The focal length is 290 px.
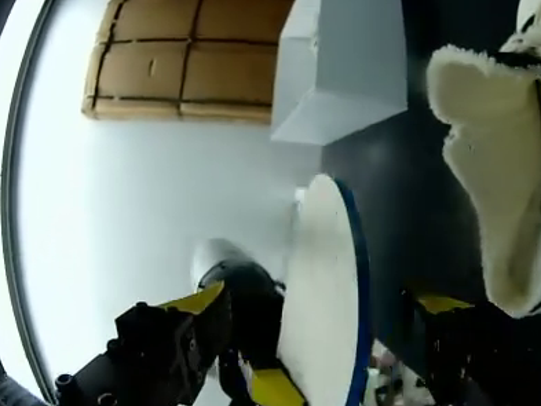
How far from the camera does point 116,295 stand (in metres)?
1.478

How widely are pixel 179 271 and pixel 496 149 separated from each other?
158.8cm

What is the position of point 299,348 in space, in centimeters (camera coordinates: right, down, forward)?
(1.2, 7.5, 13.6)

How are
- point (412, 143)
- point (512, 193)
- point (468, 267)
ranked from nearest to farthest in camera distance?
point (512, 193)
point (468, 267)
point (412, 143)

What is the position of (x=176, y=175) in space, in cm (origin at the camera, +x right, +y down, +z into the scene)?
(-50.0, -13.9, 149.0)

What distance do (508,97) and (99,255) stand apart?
1.782 meters

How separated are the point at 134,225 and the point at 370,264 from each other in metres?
1.367

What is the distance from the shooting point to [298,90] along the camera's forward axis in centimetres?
69.2

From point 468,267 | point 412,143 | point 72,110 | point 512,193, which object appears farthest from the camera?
point 72,110

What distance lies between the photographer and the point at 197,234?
1530 mm

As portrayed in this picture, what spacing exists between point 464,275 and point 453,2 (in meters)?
0.329

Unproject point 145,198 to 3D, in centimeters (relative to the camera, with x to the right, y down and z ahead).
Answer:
(-68.0, -1.5, 147.4)

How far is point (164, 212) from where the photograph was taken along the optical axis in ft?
4.901

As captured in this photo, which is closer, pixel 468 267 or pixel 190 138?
pixel 468 267

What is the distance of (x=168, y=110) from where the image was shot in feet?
4.510

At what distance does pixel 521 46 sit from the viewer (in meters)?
0.104

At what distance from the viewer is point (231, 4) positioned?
1342 mm

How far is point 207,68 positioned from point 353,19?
119.2 cm

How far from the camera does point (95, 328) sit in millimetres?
1460

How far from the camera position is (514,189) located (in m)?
0.150

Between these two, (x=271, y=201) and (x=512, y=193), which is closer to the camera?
(x=512, y=193)

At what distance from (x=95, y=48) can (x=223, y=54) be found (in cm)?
78.2

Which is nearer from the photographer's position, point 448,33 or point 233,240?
point 448,33
